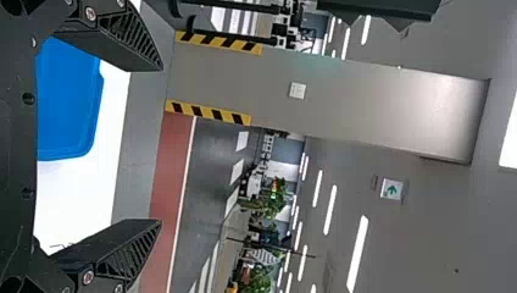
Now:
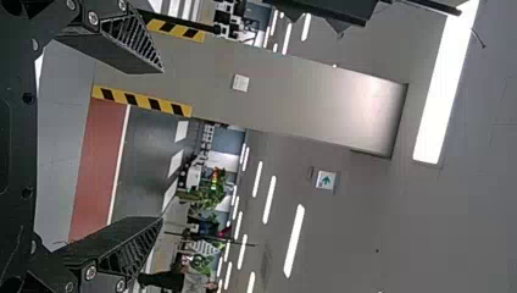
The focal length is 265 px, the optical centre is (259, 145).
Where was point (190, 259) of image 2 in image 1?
[251, 267]
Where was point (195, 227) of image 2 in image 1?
[256, 235]
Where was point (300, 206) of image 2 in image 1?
[364, 218]
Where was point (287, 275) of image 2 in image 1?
[350, 290]
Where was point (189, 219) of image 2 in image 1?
[250, 227]
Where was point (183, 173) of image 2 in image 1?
[244, 182]
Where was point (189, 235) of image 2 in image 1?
[250, 242]
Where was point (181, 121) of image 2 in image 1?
[241, 131]
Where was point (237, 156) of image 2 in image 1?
[296, 166]
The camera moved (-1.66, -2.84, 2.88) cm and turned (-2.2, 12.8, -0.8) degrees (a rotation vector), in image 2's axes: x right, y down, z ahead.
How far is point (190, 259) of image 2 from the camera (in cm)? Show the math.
In image 1: (251, 267)
Lens distortion: small
Corrected for the turn = (251, 267) rotated by (2.2, -12.8, 0.8) degrees = (189, 258)
Disparity in x = 189 - 190 = -1 px, too small to triangulate
Depth ≈ 708.5 cm
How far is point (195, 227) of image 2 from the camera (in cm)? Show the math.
In image 1: (256, 235)
Lens distortion: small
Corrected for the turn = (256, 235) rotated by (2.2, -12.8, 0.8) degrees = (195, 226)
Disparity in y = 226 - 227 = -1 px, too small to triangulate
Depth ≈ 696.3 cm
